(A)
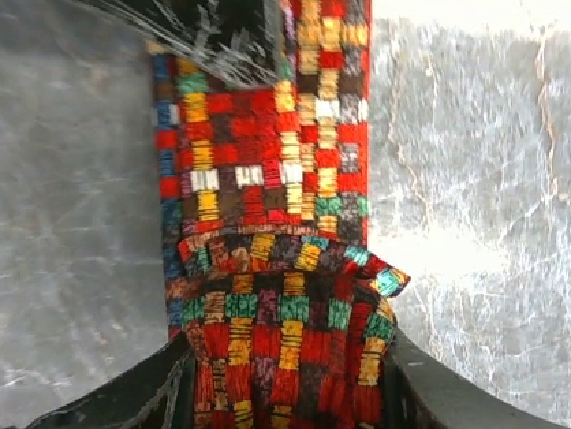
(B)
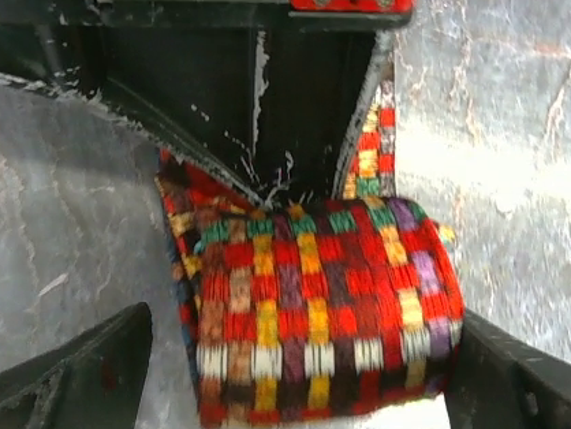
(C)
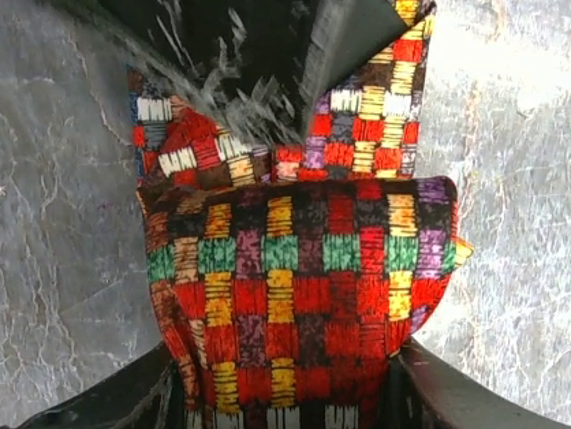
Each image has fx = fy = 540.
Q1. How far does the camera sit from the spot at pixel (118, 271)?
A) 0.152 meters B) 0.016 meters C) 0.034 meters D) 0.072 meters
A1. A)

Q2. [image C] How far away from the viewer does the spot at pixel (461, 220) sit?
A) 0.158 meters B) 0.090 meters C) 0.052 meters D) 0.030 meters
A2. A)

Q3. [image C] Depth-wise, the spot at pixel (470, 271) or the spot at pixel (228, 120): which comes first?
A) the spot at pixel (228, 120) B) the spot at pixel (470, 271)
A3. A)

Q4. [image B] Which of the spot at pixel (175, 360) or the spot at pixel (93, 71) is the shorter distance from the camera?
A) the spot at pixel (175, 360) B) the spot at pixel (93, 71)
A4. B)

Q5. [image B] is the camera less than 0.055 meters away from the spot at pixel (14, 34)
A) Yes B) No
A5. B)

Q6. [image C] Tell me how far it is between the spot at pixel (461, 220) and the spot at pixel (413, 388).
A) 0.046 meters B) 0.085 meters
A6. B)

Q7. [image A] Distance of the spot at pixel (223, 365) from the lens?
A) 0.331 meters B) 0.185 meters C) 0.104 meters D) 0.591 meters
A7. C)

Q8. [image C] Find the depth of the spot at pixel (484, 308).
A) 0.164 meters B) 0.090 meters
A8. A)

